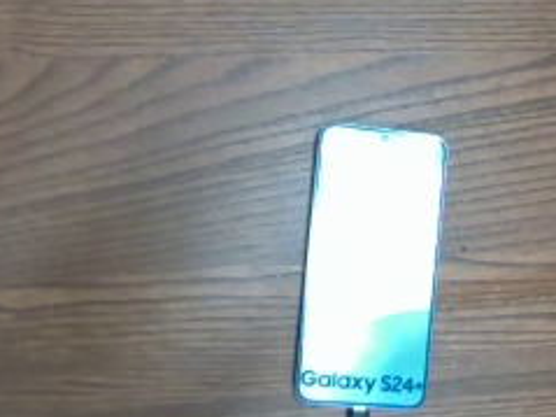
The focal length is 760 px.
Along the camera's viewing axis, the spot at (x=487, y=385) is 435 mm out.
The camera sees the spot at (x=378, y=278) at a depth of 428 mm.
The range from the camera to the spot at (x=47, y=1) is 435 mm.
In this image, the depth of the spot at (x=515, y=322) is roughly 440 mm.
